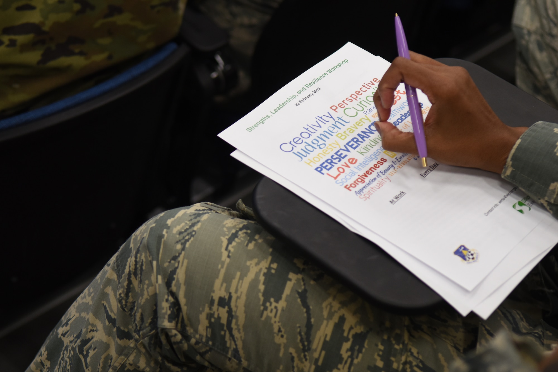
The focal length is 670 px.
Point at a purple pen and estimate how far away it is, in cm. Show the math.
Location: (411, 94)
Endpoints: (396, 13), (425, 166)
Span in the image = √((425 − 396)² + (166 − 13)²) = 156 px
Actual span ≈ 13.0 cm
Distance from the camera = focal length × actual span / span in the image = 670 × 13.0 / 156 = 55.8 cm
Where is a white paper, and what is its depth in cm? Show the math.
Location: (424, 195)
Endpoints: (268, 99), (545, 246)
Span in the image = √((545 − 268)² + (246 − 99)²) = 314 px
Actual span ≈ 25.7 cm
Distance from the camera = focal length × actual span / span in the image = 670 × 25.7 / 314 = 54.8 cm
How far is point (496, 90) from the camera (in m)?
0.61
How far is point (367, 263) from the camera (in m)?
0.51
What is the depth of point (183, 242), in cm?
55.5
